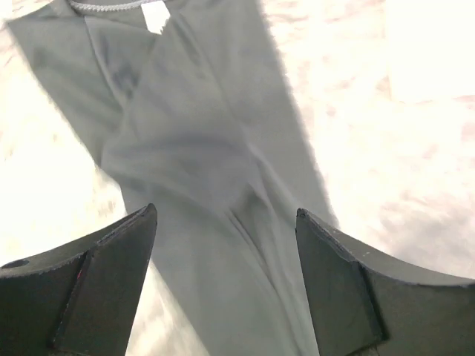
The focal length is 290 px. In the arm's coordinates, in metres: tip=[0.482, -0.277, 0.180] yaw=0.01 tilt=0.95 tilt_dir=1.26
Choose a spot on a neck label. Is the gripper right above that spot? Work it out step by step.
Neck label: at (154, 15)
Spot straight below the gripper: (169, 197)
Gap right in the picture ≈ -0.019 m
Gap up in the picture ≈ 0.173 m
Picture right, in the arm's axes = (cos(yaw), sin(yaw)) = (cos(0.01), sin(0.01)) = (1.000, 0.010)
Picture up, in the arm's axes = (-sin(yaw), cos(yaw)) = (-0.010, 1.000)
Move = gap right × picture right + gap up × picture up = -0.019 × (1.000, 0.010) + 0.173 × (-0.010, 1.000) = (-0.021, 0.173) m
New position = tip + move = (0.482, -0.277) + (-0.021, 0.173) = (0.461, -0.104) m
Length of the move = √((-0.021)² + 0.173²) = 0.174 m
Lined up (within 0.02 m)? 0.174 ≥ 0.02, so no
